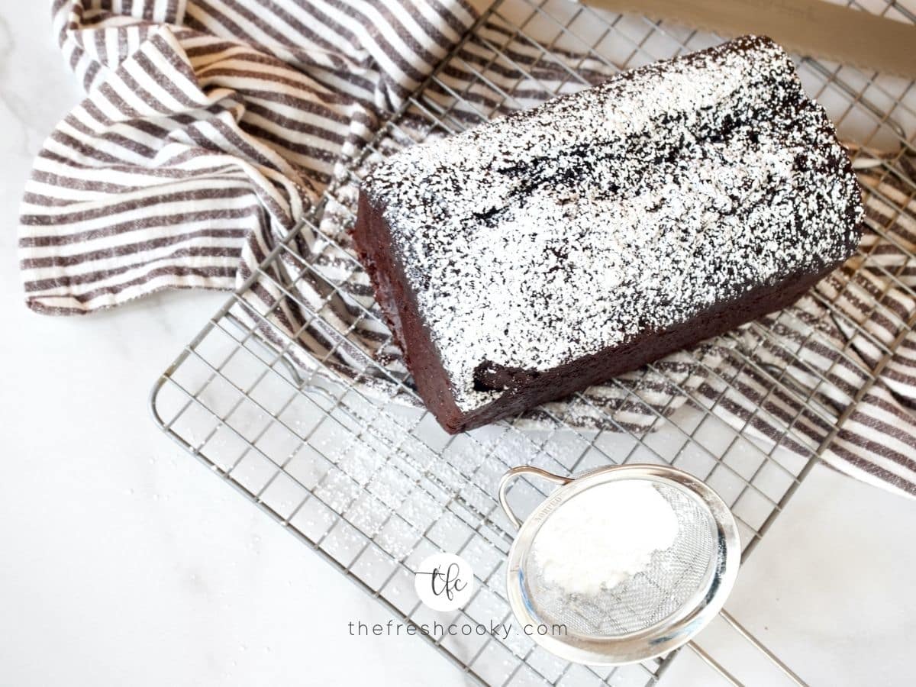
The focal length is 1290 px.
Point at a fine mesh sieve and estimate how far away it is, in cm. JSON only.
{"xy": [637, 594], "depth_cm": 49.6}
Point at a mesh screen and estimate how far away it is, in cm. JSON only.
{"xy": [640, 588], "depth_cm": 49.6}
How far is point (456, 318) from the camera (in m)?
0.468
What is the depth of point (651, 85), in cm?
49.2
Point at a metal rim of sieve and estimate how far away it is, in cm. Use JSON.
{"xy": [656, 631], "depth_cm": 49.0}
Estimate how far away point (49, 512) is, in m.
0.546
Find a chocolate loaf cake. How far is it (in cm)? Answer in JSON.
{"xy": [606, 227], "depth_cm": 47.6}
